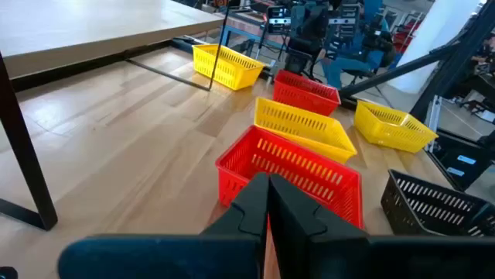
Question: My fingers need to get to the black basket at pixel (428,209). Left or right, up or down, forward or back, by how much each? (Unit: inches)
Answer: 9.9 inches to the right, 6.4 inches down and 8.4 inches forward

